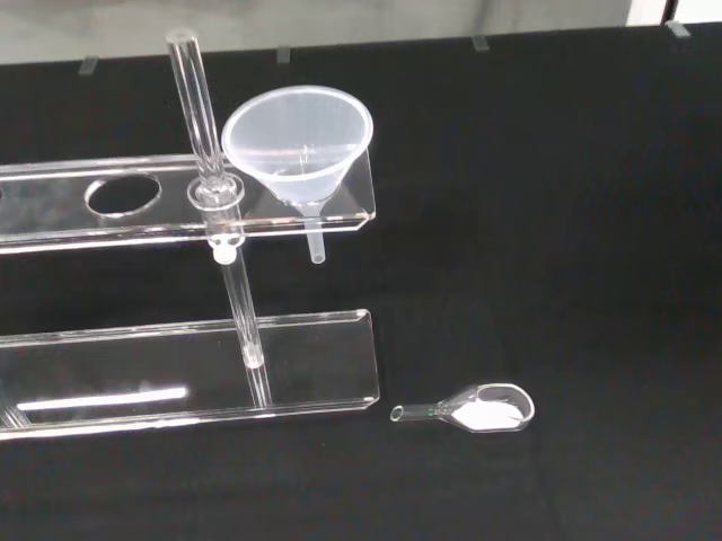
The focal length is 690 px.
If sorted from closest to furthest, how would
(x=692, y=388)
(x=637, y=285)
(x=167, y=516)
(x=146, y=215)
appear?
(x=146, y=215)
(x=167, y=516)
(x=692, y=388)
(x=637, y=285)

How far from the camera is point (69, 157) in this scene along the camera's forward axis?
2.526ft

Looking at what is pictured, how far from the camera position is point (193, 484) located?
489mm

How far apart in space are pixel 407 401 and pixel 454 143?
35.5cm

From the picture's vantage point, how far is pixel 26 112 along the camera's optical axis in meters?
0.836

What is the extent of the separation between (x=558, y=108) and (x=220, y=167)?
53.6 cm

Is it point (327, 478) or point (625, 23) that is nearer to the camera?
point (327, 478)

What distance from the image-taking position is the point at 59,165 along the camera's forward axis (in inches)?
17.75

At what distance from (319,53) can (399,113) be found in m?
0.180

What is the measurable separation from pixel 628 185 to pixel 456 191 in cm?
18.0

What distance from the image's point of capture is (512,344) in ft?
1.887

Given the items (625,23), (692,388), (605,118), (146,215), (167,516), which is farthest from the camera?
(625,23)

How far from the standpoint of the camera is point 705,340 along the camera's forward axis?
0.576m

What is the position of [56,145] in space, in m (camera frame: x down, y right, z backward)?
(-0.142, -0.347, -0.786)

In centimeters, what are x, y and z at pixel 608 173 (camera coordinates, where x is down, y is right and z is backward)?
(-10.6, 26.0, -74.0)

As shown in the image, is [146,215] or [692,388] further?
[692,388]

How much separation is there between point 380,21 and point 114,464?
2.698 feet

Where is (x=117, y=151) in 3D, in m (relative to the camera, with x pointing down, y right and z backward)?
(-0.135, -0.276, -0.777)

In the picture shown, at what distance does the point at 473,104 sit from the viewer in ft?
2.755

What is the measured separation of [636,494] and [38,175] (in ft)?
1.483

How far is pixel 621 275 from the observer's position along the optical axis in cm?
63.0

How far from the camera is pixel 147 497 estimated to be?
48.3 centimetres

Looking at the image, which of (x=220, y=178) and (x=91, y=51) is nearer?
(x=220, y=178)
